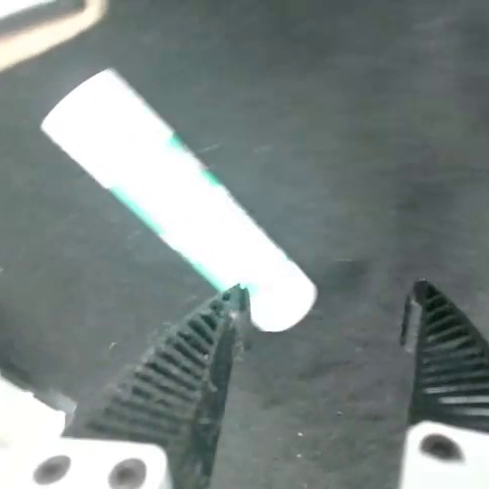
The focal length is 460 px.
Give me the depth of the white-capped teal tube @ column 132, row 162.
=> The estimated depth of the white-capped teal tube @ column 132, row 162 from the camera is 13.5 cm.
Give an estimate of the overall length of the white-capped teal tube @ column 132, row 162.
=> The true length of the white-capped teal tube @ column 132, row 162, not its pixel size, is 9.9 cm.
